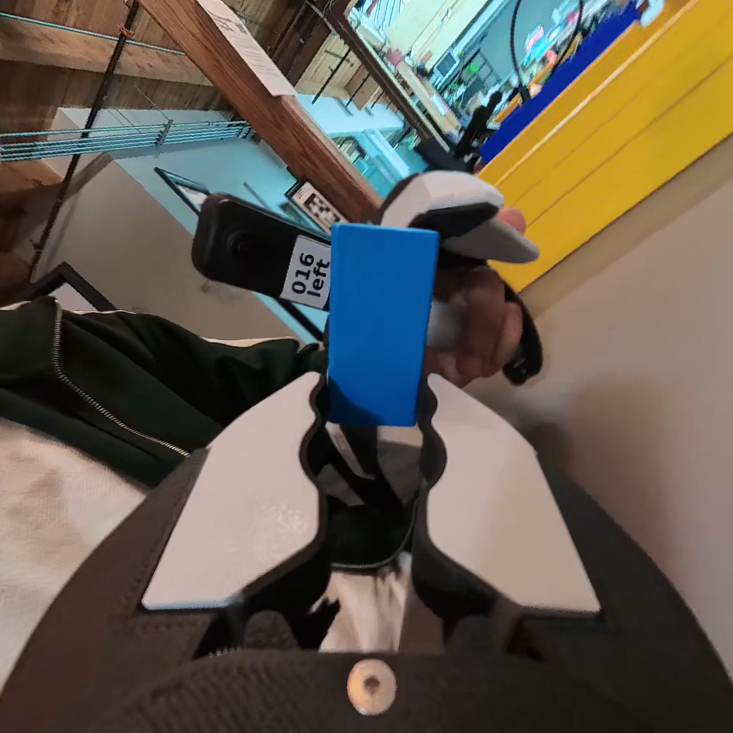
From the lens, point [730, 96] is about 337mm away.
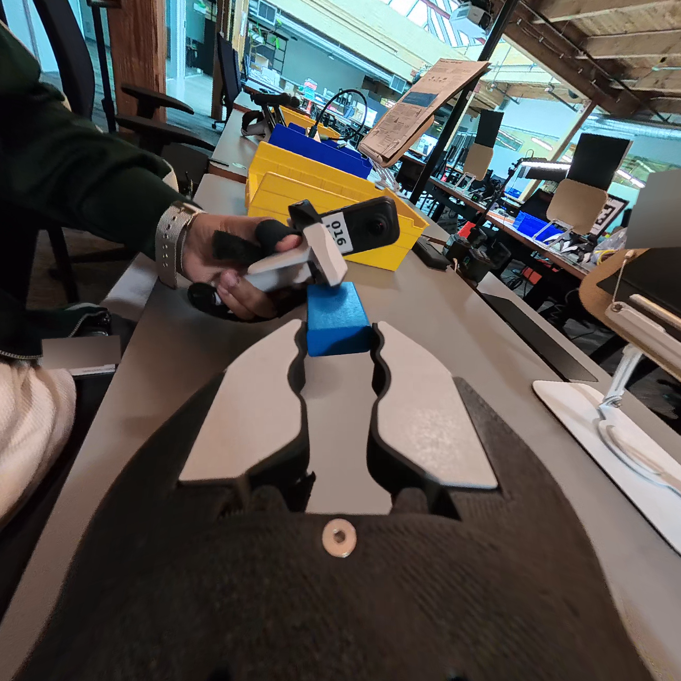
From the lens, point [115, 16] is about 1164mm away.
